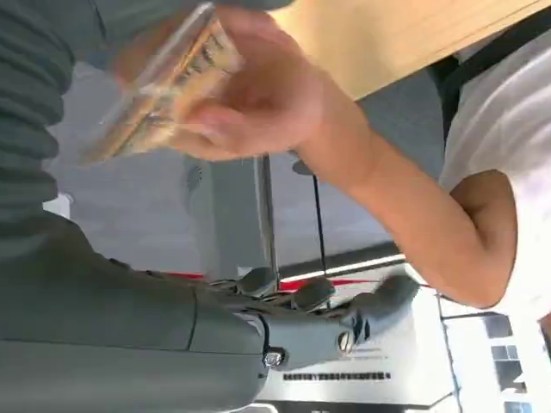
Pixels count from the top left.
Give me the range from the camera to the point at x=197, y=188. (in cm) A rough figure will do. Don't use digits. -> one hundred thirty-one centimetres
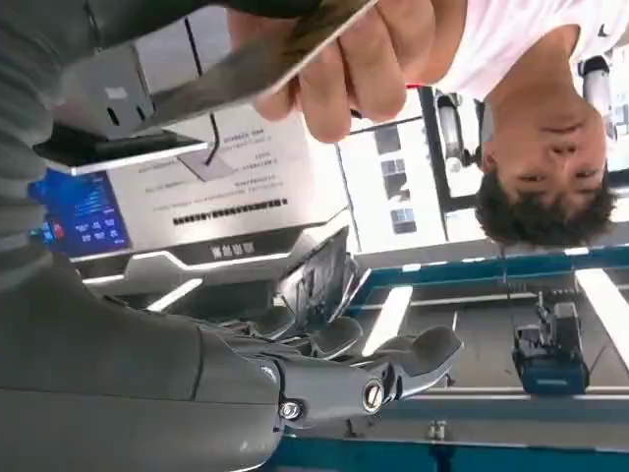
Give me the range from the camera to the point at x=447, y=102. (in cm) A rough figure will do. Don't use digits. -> one hundred ninety centimetres
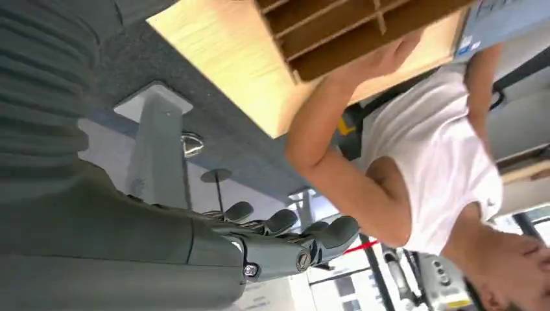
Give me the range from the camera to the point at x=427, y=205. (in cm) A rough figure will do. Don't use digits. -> sixty centimetres
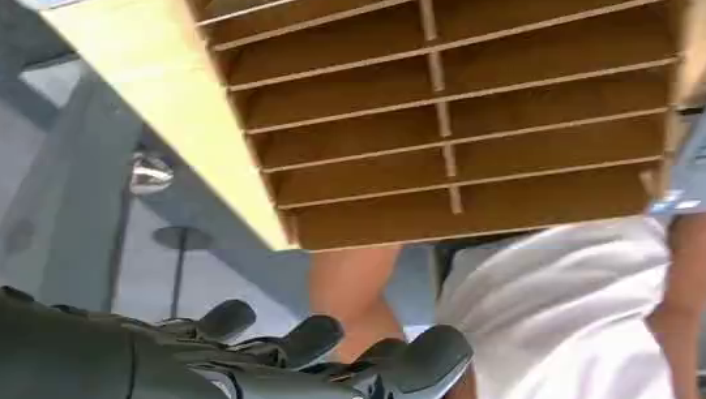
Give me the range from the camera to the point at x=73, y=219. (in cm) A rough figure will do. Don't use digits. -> one hundred thirty centimetres
